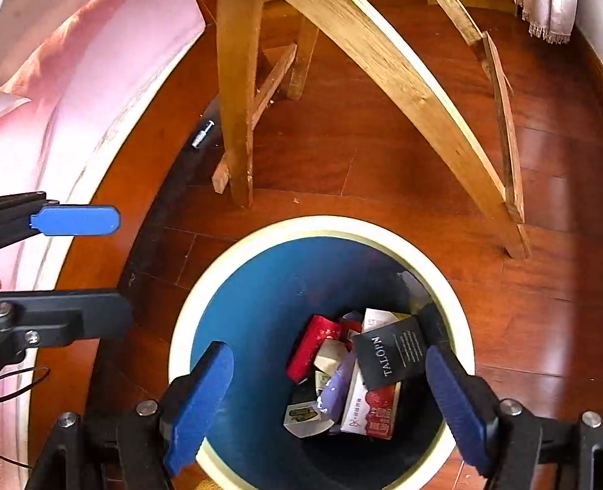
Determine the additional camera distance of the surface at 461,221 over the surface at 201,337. Roughly 8.2 inches.
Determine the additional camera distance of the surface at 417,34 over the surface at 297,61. Roughly 4.3 inches.
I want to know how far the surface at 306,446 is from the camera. Roughly 12.4 inches.
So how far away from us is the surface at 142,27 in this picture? Roughly 14.2 inches.
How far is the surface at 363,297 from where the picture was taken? Roughly 13.9 inches.
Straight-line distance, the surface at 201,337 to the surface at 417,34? Roughly 35.2 inches.
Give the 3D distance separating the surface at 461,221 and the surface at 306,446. Roughly 16.1 inches.
